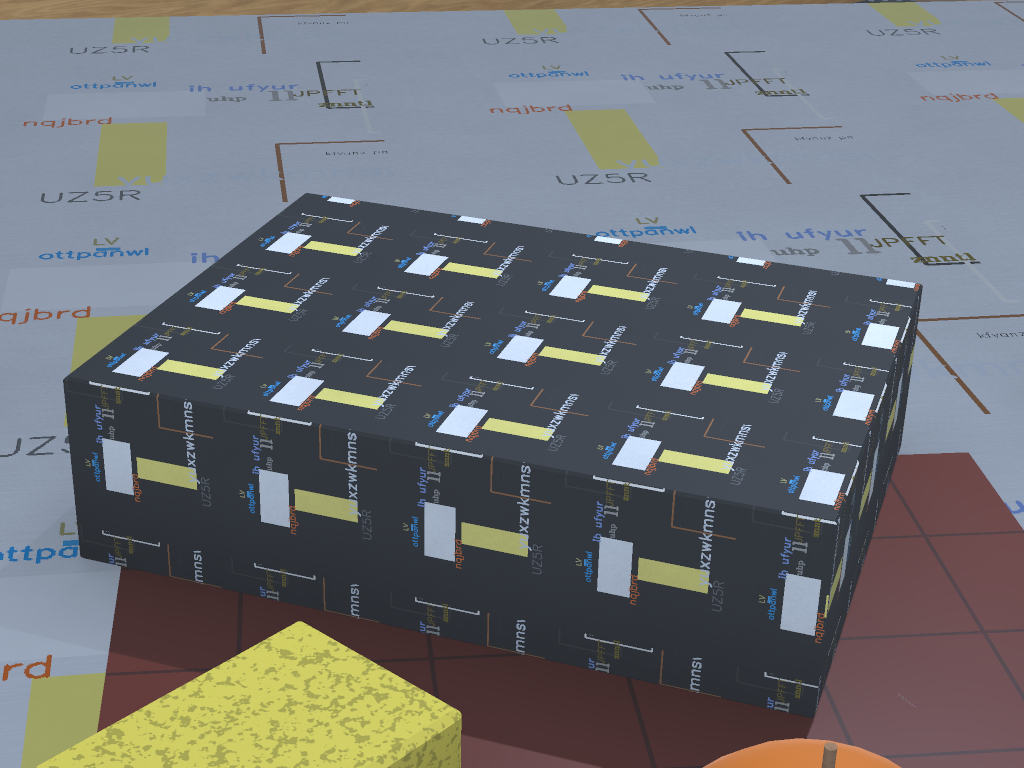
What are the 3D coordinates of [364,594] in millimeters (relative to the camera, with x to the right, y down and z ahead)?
(-42, 60, 515)

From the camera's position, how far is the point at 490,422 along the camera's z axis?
1.639 feet

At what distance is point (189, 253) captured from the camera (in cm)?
76.5

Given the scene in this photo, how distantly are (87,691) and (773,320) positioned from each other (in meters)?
0.237

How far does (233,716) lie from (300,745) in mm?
20

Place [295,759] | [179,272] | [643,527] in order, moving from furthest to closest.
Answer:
[179,272] > [643,527] > [295,759]

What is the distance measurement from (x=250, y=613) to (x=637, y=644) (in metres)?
0.115

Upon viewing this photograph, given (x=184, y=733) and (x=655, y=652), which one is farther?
(x=655, y=652)

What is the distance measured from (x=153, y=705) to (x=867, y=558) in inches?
9.35

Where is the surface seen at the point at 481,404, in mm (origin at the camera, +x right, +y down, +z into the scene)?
(-9, 6, 509)

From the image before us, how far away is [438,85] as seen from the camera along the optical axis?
988 millimetres

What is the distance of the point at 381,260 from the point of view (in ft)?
1.975

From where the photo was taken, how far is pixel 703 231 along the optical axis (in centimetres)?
80.1

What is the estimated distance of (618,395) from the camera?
51.6 centimetres

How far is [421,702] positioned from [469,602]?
0.079 m

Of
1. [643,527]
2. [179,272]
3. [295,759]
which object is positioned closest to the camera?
[295,759]

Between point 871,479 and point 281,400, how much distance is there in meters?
0.175

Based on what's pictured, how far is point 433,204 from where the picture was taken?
82.4cm

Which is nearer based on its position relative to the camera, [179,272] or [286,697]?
[286,697]

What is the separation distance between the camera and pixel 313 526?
1.677 feet

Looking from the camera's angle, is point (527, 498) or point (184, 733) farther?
point (527, 498)

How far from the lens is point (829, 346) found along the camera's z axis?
1.803 feet

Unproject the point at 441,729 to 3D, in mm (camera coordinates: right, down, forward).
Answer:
(-17, 81, 421)
